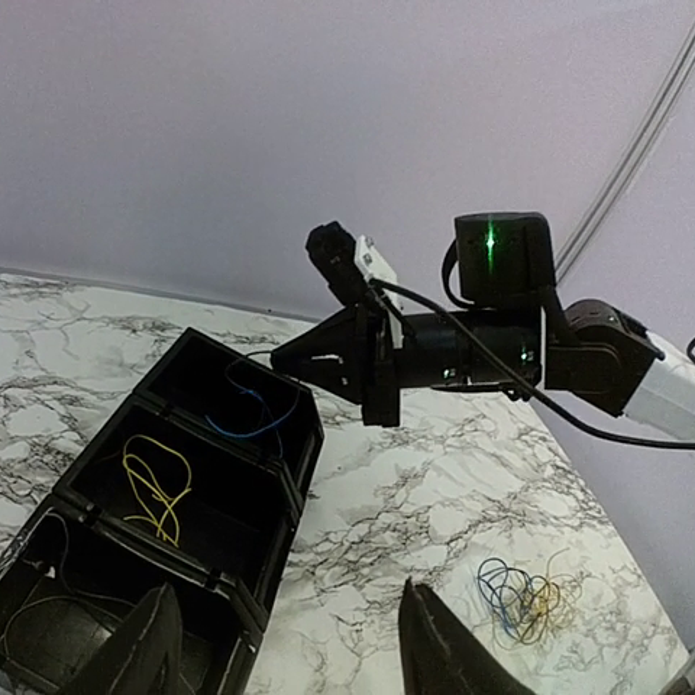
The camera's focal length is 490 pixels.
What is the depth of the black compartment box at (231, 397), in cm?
48.7
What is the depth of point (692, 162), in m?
0.619
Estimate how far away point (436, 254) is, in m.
0.786
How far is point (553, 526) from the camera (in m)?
0.605
